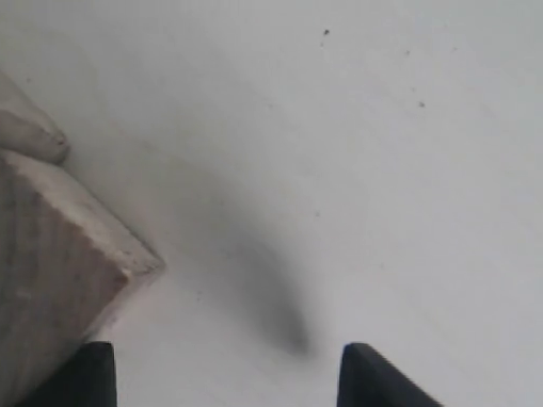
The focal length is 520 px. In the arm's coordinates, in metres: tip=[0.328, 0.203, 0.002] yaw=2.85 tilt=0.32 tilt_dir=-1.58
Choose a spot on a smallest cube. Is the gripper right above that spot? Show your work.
Smallest cube: pixel (3, 277)
Spot straight below the gripper: (237, 352)
Offset right in the image: about -0.042 m
Offset up in the image: about 0.026 m
Image right, in the arm's axes = (cos(yaw), sin(yaw)) = (cos(2.85), sin(2.85)) = (-0.958, 0.287)
Image up, in the arm's axes = (-sin(yaw), cos(yaw)) = (-0.287, -0.958)
Move = offset right * image right + offset up * image up = -0.042 * (-0.958, 0.287) + 0.026 * (-0.287, -0.958) = (0.033, -0.037) m
Goal = tip + move = (0.328, 0.203) + (0.033, -0.037) = (0.361, 0.166) m
Length of the move = sqrt(0.033^2 + (-0.037)^2) = 0.050 m
Lined up (within 0.02 m)? 0.050 >= 0.02, so no
